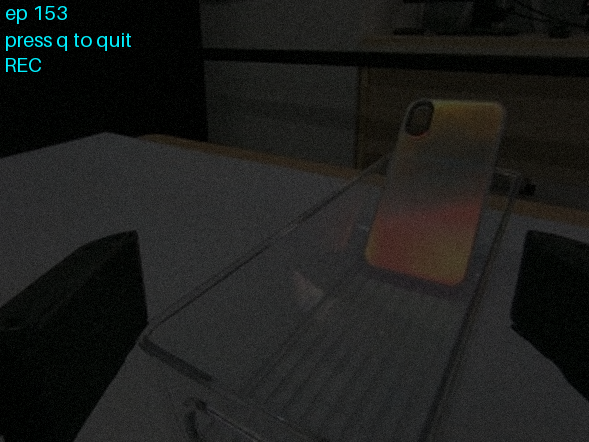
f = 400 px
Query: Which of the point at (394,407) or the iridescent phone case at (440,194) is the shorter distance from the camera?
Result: The point at (394,407).
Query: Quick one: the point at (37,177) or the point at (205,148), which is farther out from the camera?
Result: The point at (205,148).
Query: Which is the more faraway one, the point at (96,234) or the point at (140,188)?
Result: The point at (140,188).
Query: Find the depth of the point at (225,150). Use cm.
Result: 66.8 cm.
